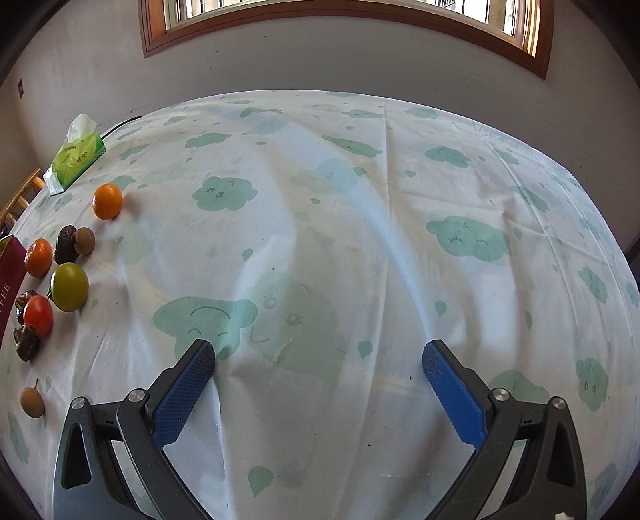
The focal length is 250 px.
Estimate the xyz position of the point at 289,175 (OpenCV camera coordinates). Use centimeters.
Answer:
(-2.5, -8.1, 19.6)

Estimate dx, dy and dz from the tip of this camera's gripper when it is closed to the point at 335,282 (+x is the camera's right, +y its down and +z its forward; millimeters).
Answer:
(8, -31, 5)

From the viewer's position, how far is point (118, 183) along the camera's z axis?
217 mm

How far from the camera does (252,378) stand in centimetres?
10.3

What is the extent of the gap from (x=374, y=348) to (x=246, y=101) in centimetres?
45.9

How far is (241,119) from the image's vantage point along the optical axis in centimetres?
29.8

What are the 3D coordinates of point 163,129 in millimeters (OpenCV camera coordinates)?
(-281, -258, 323)

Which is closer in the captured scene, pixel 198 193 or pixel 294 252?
pixel 294 252

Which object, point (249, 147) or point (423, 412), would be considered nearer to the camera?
point (423, 412)

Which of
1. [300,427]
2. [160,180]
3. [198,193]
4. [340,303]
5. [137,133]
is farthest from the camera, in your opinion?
[137,133]

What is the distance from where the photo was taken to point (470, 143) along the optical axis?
0.278m

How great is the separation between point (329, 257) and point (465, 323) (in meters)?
0.087

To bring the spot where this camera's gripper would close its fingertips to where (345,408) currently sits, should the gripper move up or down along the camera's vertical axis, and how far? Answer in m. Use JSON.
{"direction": "down", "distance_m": 0.023}

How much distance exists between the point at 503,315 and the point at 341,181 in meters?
0.152

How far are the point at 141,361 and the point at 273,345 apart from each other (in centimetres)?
7.8

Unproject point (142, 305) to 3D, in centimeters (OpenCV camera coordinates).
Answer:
(-10.9, 2.1, 12.4)

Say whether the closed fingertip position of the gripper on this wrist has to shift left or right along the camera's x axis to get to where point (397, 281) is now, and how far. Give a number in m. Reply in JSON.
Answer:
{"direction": "right", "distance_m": 0.043}

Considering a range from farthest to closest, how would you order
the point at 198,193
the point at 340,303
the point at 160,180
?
the point at 160,180 > the point at 198,193 > the point at 340,303

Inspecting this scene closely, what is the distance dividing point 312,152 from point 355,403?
212 mm

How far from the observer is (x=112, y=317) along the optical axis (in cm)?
11.7

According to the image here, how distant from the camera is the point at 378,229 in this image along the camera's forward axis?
0.156m

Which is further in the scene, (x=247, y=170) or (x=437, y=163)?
(x=437, y=163)

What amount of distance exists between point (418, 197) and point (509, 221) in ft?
0.311

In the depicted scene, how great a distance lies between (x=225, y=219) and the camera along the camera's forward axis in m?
0.166

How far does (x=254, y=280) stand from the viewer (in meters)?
0.135

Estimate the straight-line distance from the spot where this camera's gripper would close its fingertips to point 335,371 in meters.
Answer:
0.026

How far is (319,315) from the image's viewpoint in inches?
4.82
